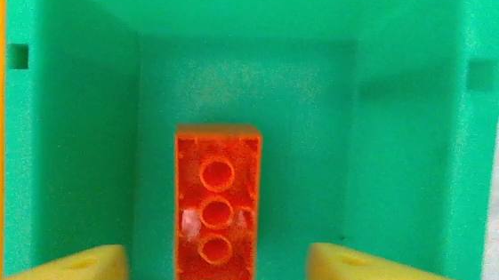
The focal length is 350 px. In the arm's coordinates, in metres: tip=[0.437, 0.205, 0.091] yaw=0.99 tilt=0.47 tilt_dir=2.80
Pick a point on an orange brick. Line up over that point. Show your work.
Orange brick: pixel (217, 205)
Spot straight below the gripper: (224, 234)
Gap right in the picture ≈ -0.002 m
Gap up in the picture ≈ 0.009 m
Picture right, in the arm's axes = (cos(yaw), sin(yaw)) = (cos(0.99), sin(0.99)) = (0.549, 0.836)
Picture up, in the arm's axes = (-sin(yaw), cos(yaw)) = (-0.836, 0.549)
Move = gap right × picture right + gap up × picture up = -0.002 × (0.549, 0.836) + 0.009 × (-0.836, 0.549) = (-0.009, 0.003) m
New position = tip + move = (0.437, 0.205) + (-0.009, 0.003) = (0.428, 0.208) m
Length of the move = √((-0.009)² + 0.003²) = 0.009 m
Lined up before the move (within 0.02 m)? 0.009 < 0.02, so yes
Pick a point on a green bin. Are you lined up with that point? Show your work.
Green bin: pixel (72, 139)
Spot straight below the gripper: (224, 234)
Gap right in the picture ≈ -0.046 m
Gap up in the picture ≈ 0.033 m
Picture right, in the arm's axes = (cos(yaw), sin(yaw)) = (cos(0.99), sin(0.99)) = (0.549, 0.836)
Picture up, in the arm's axes = (-sin(yaw), cos(yaw)) = (-0.836, 0.549)
Move = gap right × picture right + gap up × picture up = -0.046 × (0.549, 0.836) + 0.033 × (-0.836, 0.549) = (-0.053, -0.020) m
New position = tip + move = (0.437, 0.205) + (-0.053, -0.020) = (0.384, 0.185) m
Length of the move = √((-0.053)² + (-0.020)²) = 0.057 m
Lined up (within 0.02 m)? 0.057 ≥ 0.02, so no
